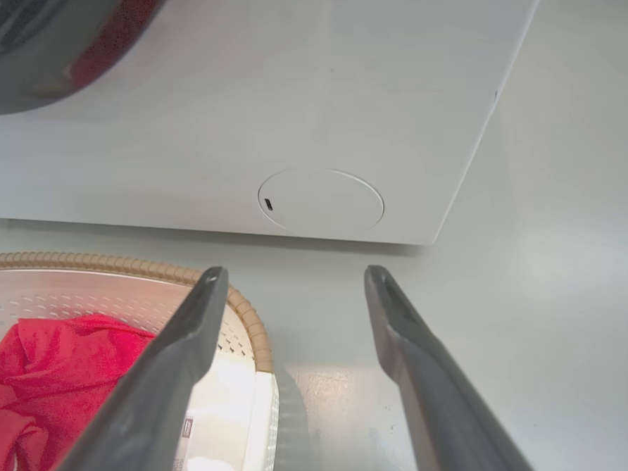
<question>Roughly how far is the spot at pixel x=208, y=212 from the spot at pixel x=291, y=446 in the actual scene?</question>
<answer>23.1 cm</answer>
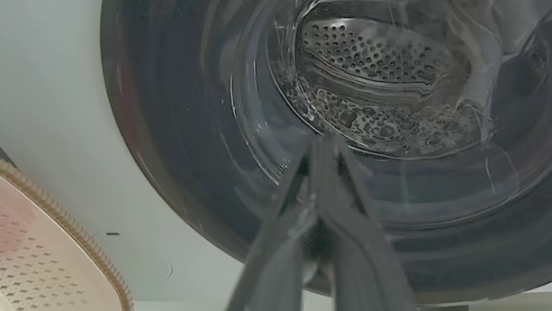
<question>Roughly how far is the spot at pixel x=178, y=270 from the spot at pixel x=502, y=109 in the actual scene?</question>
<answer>42.8 cm</answer>
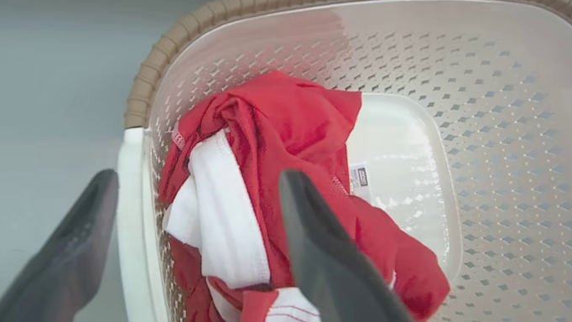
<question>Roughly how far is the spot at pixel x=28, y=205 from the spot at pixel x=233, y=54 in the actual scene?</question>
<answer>19.1 cm</answer>
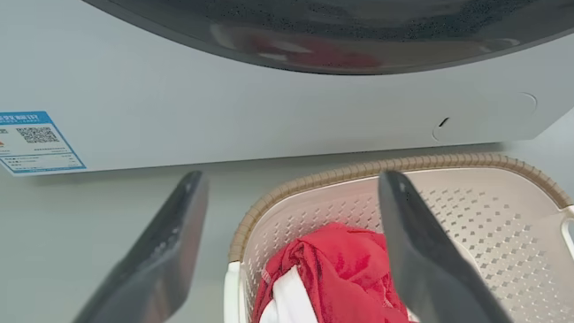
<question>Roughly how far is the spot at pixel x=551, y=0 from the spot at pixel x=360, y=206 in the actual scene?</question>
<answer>22.0 cm</answer>
